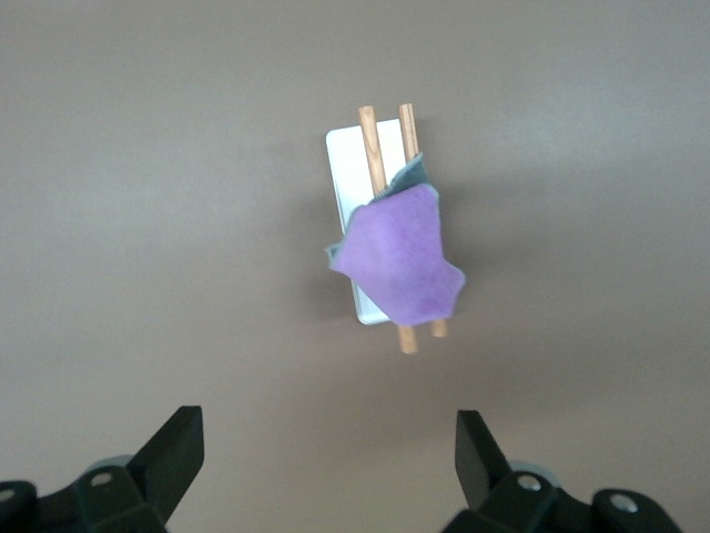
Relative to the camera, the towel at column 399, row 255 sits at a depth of 415 mm.
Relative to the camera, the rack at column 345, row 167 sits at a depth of 520 mm.
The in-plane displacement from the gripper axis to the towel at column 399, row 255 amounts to 50 mm to the right and 55 mm up.
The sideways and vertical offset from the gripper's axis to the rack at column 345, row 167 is 6 mm to the left and 156 mm up.
